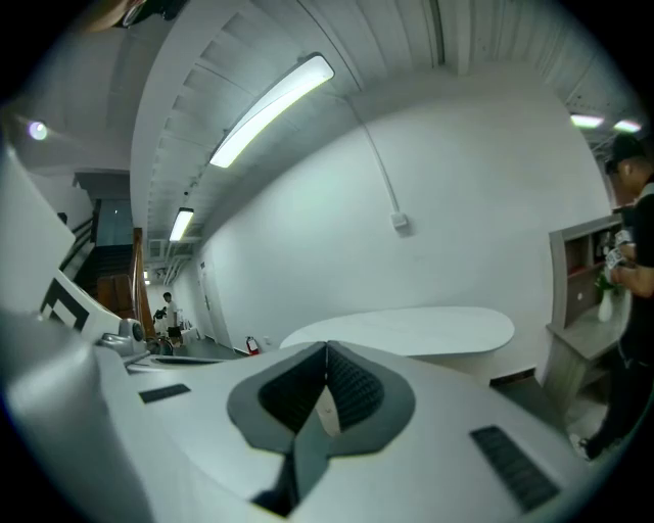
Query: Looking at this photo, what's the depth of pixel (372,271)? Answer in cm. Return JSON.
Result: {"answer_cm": 125.7}
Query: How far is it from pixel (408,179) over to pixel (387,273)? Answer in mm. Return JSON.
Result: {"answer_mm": 766}
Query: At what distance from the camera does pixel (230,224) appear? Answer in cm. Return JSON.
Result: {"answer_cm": 239.4}
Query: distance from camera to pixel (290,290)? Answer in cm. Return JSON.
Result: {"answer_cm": 175.8}
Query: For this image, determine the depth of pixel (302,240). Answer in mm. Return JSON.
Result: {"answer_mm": 1607}
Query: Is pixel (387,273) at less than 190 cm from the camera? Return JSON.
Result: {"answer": true}
